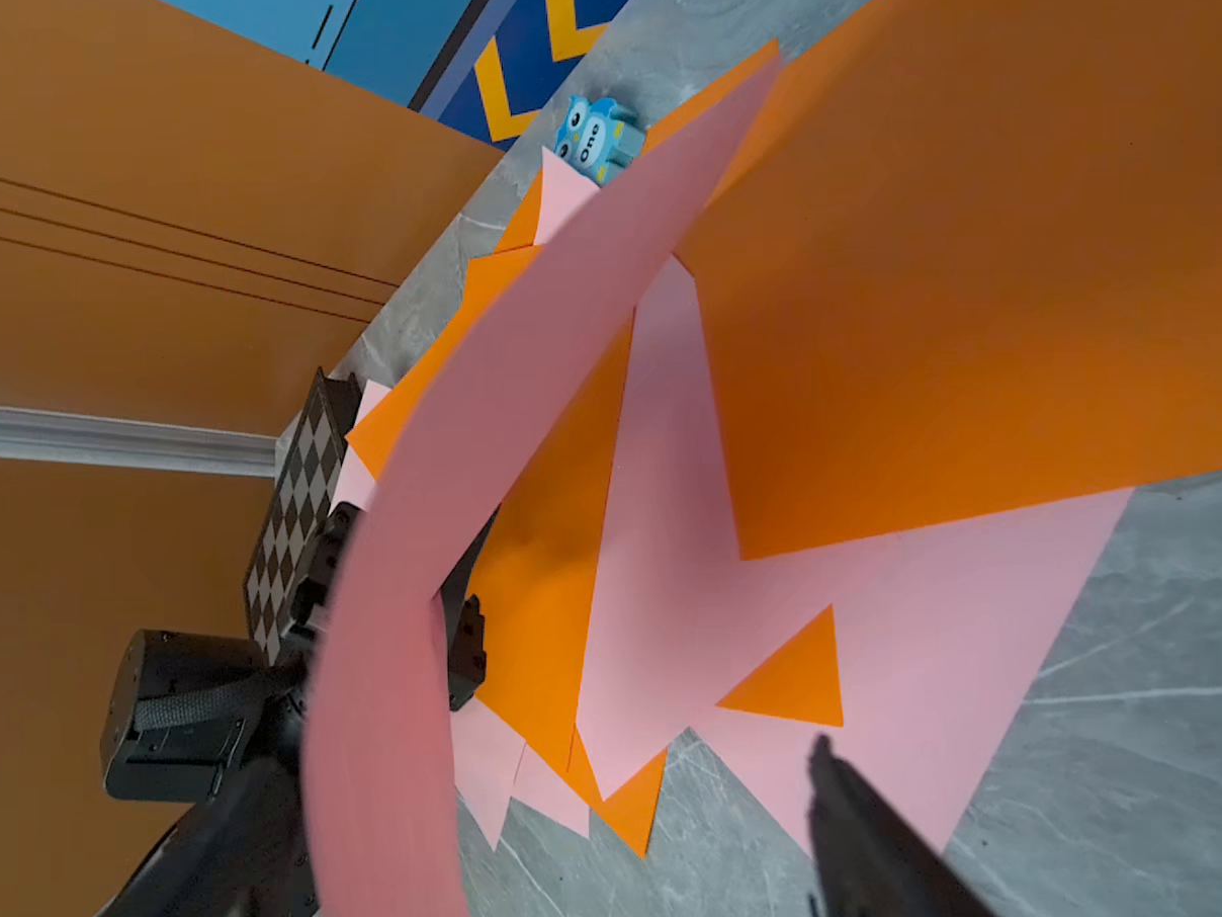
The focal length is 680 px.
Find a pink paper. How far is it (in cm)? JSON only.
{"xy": [949, 628], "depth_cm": 24.6}
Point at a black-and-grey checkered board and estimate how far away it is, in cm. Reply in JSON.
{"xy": [301, 496], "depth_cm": 71.6}
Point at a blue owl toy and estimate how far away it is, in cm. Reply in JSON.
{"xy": [599, 138], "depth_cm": 42.2}
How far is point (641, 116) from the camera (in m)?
0.419
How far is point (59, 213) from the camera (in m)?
0.557
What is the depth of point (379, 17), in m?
0.453
